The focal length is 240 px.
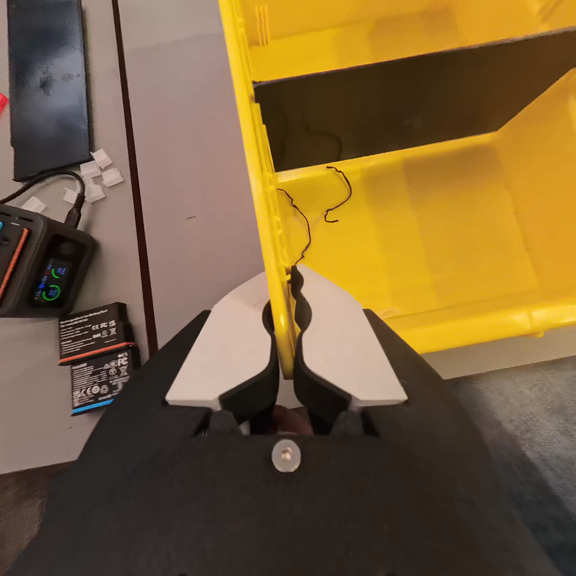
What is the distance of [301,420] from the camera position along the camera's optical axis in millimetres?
193

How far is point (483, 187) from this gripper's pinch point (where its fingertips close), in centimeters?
17.6

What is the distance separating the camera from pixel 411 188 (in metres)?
0.193

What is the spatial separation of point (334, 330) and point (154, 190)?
21.0cm

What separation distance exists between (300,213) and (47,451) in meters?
0.280

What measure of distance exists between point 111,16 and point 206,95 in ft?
0.485

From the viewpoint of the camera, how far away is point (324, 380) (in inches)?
2.65

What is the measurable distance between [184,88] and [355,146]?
0.174 meters

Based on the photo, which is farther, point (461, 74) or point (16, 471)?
point (16, 471)

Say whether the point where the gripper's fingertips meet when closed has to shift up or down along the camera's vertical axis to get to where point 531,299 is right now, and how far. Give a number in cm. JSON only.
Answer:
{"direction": "down", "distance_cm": 1.9}

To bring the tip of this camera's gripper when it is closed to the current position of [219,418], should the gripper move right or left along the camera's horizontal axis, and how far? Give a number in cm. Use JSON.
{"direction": "left", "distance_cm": 1.7}

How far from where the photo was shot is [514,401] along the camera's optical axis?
0.199 m

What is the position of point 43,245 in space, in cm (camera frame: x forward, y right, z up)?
(17.1, -17.4, 3.0)

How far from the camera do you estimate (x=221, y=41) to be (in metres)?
0.229

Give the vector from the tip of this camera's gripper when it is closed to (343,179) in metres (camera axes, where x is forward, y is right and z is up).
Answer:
(0.052, 0.045, 0.077)

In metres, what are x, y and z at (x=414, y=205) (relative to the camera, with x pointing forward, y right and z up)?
(0.192, 0.101, 0.066)

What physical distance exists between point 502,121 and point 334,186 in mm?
128

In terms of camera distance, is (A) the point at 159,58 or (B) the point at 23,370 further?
(A) the point at 159,58

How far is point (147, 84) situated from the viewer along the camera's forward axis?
225 millimetres

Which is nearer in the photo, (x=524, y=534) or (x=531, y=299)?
(x=524, y=534)

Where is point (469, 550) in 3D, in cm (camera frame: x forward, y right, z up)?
(3.8, 2.9, -4.1)

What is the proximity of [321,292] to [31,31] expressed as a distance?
406 mm

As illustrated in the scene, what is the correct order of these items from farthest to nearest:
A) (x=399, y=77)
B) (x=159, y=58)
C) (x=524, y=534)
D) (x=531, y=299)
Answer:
1. (x=159, y=58)
2. (x=531, y=299)
3. (x=399, y=77)
4. (x=524, y=534)

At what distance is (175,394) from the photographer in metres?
0.064

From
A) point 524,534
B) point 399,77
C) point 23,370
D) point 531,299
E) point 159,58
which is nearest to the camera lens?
point 524,534

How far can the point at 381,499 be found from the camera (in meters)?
0.043

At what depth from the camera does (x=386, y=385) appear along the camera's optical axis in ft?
0.217
